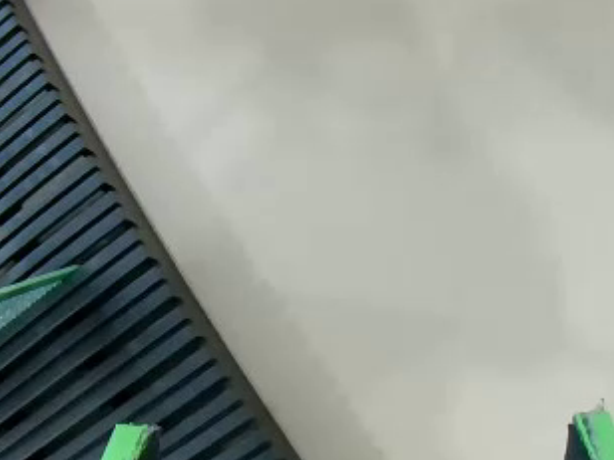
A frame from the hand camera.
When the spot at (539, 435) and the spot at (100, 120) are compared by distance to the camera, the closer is the spot at (539, 435).
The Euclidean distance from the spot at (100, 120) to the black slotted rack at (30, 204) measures 1.7 inches.
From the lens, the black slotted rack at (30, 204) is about 9.8 inches away.
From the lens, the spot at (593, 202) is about 9.1 inches away.
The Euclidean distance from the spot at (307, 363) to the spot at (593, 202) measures 4.4 inches.
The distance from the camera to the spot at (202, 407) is 9.0 inches.
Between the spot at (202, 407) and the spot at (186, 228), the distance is 2.5 inches.
